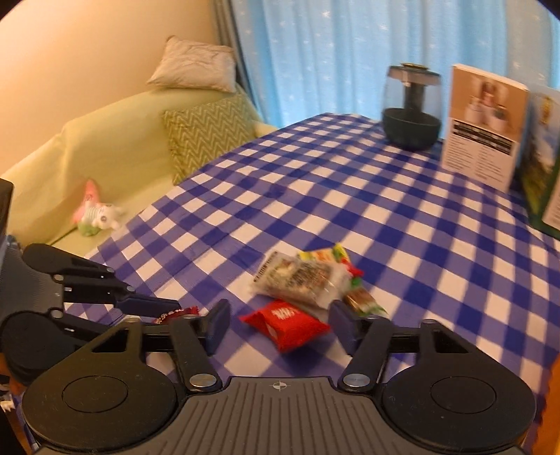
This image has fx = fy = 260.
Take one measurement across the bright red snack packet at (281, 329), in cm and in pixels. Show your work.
Actual size ≈ 3.1 cm
Edges: (274, 342), (294, 306)
Size in the image = sqrt((294 - 274)^2 + (342 - 306)^2) = 41 px
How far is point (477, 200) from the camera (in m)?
0.302
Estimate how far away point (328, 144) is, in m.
0.479
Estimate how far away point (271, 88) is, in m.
1.189
